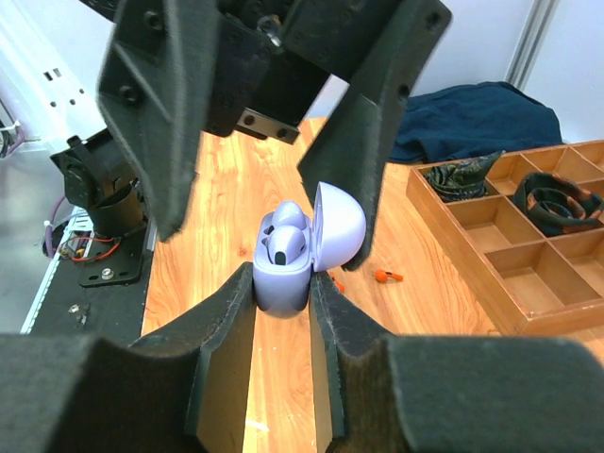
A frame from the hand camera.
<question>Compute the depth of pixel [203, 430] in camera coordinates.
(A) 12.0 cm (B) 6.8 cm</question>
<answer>B</answer>
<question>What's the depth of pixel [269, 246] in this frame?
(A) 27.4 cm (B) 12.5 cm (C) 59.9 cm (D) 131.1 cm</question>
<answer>B</answer>
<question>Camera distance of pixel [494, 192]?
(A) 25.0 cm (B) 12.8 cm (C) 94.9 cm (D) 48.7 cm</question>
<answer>D</answer>
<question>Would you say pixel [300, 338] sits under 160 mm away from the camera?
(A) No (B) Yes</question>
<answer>A</answer>
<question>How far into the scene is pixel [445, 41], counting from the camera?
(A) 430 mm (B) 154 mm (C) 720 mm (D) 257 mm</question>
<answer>C</answer>
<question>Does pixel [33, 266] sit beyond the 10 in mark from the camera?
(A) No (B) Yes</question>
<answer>B</answer>
